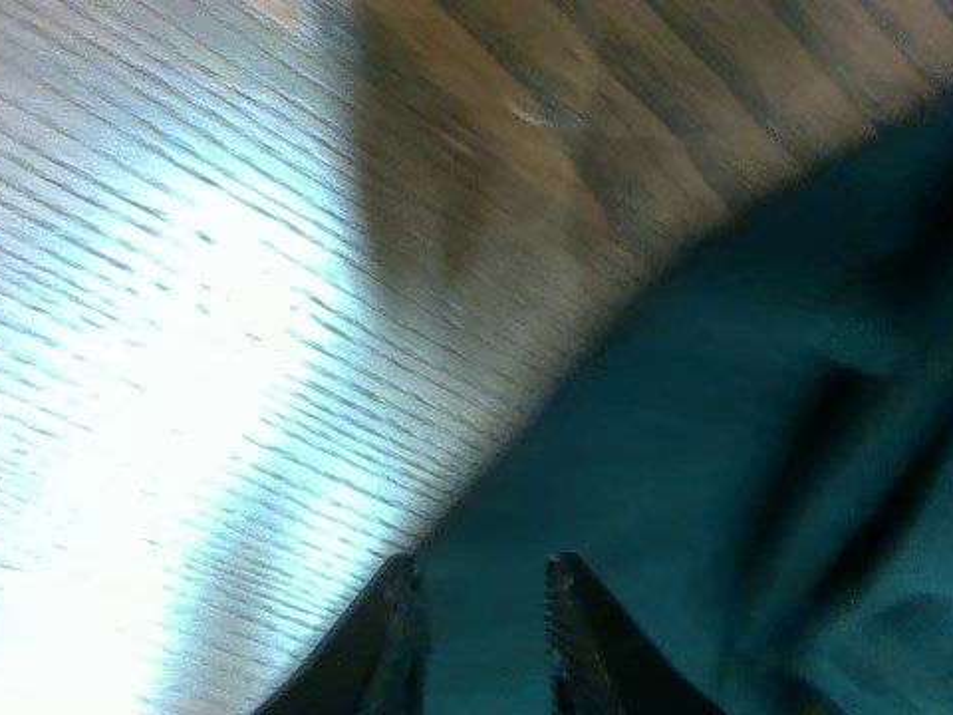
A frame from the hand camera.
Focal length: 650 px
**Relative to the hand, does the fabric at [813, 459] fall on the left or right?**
Right

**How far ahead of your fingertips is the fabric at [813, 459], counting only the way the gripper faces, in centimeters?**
5.8 centimeters

